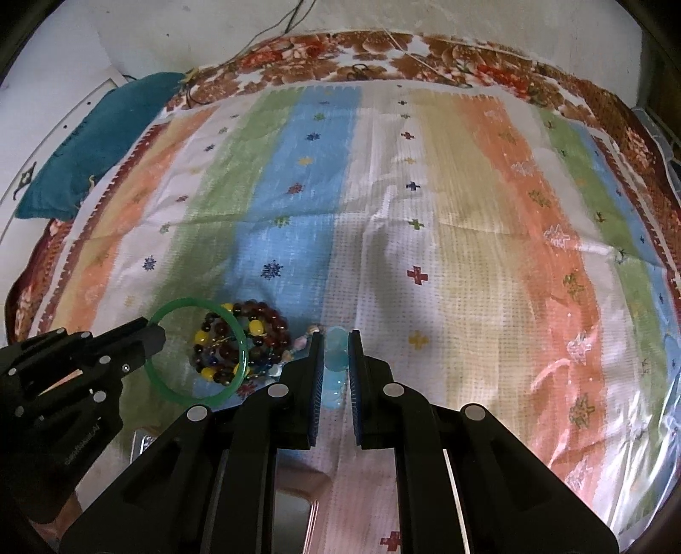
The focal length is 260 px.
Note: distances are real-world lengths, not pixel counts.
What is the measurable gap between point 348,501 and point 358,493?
0.42 inches

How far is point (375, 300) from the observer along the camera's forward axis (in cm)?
22.4

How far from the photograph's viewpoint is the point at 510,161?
0.303 metres

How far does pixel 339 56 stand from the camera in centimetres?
51.7

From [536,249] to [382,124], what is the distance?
0.932ft

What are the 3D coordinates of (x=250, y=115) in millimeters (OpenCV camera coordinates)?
(-174, -319, 419)

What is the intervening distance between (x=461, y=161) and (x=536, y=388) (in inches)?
11.20

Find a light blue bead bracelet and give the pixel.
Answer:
(334, 362)

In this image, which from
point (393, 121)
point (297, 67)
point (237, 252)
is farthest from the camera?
point (297, 67)

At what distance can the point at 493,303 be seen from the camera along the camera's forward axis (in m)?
0.207

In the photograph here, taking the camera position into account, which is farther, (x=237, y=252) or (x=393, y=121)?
(x=393, y=121)

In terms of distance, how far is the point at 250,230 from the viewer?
280mm

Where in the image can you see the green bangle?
[191, 393]

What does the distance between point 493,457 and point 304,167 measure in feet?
1.133

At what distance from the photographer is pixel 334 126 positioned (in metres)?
0.361

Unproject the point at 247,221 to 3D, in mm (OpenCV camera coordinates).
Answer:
(-108, -67, 289)

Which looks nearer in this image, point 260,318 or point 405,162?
point 260,318

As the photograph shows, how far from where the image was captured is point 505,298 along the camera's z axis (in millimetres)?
207

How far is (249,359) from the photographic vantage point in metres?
0.205
